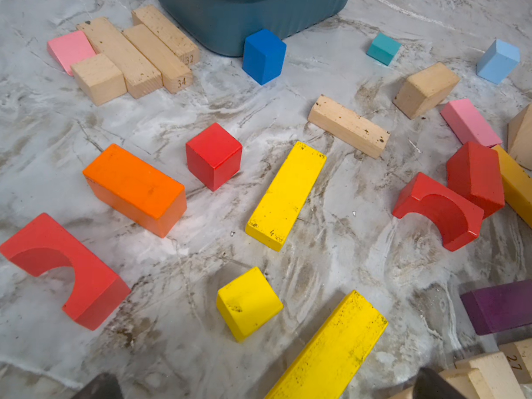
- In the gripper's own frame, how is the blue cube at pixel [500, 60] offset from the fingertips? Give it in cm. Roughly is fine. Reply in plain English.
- Measured from the fingertips in the gripper's own frame, the blue cube at pixel [500, 60] lies 27 cm right, 9 cm up and 32 cm forward.
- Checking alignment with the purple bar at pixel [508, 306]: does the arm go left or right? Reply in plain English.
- Horizontally, the purple bar at pixel [508, 306] is offset from the gripper to the right.
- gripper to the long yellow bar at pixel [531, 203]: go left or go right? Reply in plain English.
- Relative to the gripper, the long yellow bar at pixel [531, 203] is on the right.
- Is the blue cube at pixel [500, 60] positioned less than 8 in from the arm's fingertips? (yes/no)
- no
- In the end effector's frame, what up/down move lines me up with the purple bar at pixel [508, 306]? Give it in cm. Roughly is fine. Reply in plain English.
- The TCP, moving up or down in the end effector's frame to center on the purple bar at pixel [508, 306], needs to go 6 cm down.
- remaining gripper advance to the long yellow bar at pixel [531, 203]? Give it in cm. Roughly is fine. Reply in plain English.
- In the pointing direction, the distance still to close between the jaws and the long yellow bar at pixel [531, 203] is 17 cm.
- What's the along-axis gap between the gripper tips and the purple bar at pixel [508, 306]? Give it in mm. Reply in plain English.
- The fingertips would draw even with the purple bar at pixel [508, 306] after a forward move of 97 mm.
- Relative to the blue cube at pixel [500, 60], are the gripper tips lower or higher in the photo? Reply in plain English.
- The gripper tips are lower in the photo.
